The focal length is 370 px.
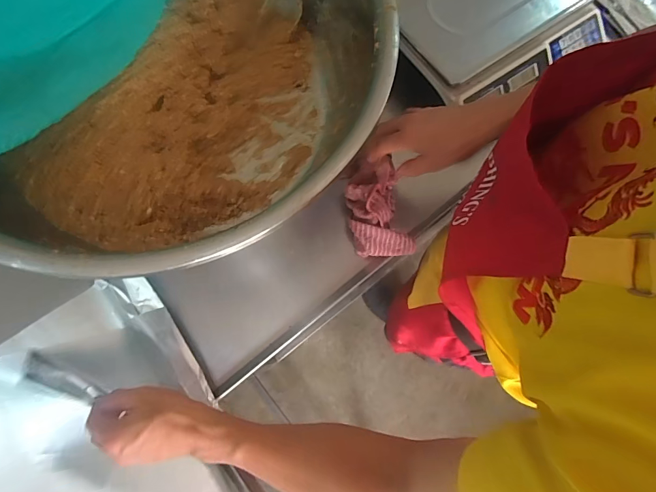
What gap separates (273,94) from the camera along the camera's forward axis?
66.7cm

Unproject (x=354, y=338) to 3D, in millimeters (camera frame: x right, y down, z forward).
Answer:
(98, 341, 1345)

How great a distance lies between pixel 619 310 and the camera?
0.189 m

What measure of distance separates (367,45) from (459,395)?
1.029m

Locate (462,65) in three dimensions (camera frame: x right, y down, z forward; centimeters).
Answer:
(21.0, -28.2, 57.5)

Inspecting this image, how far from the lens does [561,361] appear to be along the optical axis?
0.212 metres

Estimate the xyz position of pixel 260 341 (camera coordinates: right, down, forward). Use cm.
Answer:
(-10.8, 15.4, 59.1)

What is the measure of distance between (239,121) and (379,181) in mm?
268

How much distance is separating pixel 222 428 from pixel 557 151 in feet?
1.389

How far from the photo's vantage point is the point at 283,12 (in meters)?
0.641

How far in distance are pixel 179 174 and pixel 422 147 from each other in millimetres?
370

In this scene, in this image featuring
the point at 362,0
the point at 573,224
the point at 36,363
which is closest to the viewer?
the point at 573,224

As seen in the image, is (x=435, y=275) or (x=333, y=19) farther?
(x=333, y=19)

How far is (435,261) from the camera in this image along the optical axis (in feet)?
1.921

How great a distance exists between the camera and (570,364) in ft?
0.671

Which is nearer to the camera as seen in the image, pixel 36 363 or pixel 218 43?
pixel 36 363

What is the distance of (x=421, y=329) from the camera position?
0.590 m

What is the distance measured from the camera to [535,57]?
1.990 feet

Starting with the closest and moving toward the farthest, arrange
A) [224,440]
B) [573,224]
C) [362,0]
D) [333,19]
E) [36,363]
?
1. [573,224]
2. [224,440]
3. [36,363]
4. [362,0]
5. [333,19]

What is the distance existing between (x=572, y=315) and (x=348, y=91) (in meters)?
0.510

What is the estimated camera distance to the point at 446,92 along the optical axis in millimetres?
585

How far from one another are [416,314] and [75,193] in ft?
1.821

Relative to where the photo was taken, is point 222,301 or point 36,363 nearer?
point 36,363
